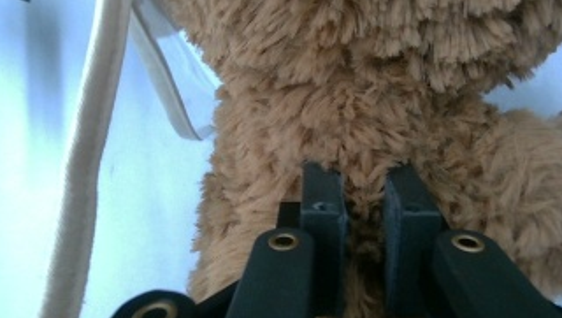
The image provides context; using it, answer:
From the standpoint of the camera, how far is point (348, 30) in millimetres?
91

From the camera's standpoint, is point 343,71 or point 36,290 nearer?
point 343,71

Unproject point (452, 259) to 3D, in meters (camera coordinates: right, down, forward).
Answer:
(0.030, 0.017, 0.064)

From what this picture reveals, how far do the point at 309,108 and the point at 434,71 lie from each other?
3.4cm

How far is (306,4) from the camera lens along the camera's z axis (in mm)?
90

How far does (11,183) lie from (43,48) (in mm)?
140

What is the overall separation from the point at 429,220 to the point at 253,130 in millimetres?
59

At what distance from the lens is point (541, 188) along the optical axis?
0.092 m

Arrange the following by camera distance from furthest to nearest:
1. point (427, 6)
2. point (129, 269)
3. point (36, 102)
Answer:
1. point (36, 102)
2. point (129, 269)
3. point (427, 6)

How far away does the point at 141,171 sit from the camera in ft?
1.083

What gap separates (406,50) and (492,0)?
0.022 m

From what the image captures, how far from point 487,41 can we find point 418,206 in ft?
0.157

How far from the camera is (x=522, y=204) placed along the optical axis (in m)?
0.091

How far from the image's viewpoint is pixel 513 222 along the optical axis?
9.0 cm

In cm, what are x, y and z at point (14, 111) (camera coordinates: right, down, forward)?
(-25.1, -4.5, 38.4)

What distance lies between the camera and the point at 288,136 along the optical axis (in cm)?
10.3

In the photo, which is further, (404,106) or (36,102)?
(36,102)

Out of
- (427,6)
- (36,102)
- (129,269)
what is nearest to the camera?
(427,6)

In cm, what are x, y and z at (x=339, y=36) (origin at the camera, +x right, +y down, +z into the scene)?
(1.5, -3.0, 9.2)

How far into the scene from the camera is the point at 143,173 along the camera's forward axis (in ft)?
1.079

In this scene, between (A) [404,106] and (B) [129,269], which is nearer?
(A) [404,106]

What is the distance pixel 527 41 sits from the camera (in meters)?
0.095

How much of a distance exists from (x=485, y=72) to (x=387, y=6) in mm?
37
